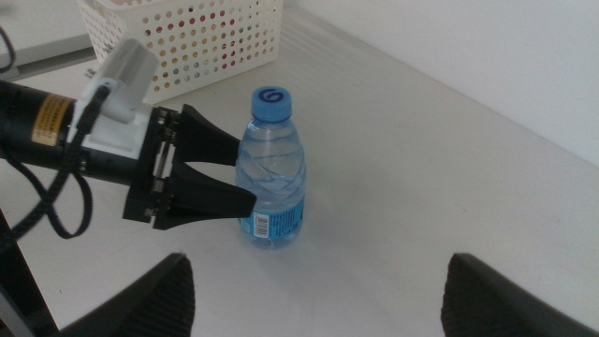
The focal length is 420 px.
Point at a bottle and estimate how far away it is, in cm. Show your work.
Location: (272, 168)
Edge pixels: (235, 169), (305, 164)
Size in the image = sqrt((305 - 235)^2 + (169 - 164)^2) = 70 px
Physical size: about 5.9 cm
Depth = focal length * physical size / size in the image = 420 * 5.9 / 70 = 35.4 cm
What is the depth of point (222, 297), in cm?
37.8
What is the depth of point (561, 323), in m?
0.080
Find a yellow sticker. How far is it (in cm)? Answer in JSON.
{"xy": [50, 122], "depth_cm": 27.6}
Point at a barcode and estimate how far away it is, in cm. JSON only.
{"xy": [264, 225], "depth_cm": 38.5}
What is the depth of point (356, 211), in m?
0.465
